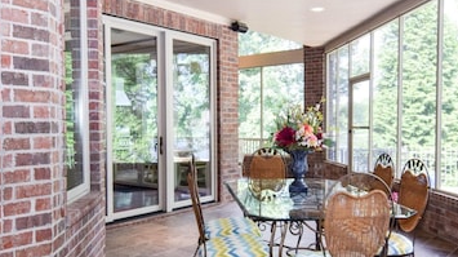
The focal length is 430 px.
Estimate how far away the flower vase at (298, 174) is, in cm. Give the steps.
Endpoints: (298, 147), (298, 195)
Physical size: about 39.2 cm
Apparent size = 195 - 147 = 48 px
Depth = focal length * physical size / apparent size = 430 * 39.2 / 48 = 351.2 cm
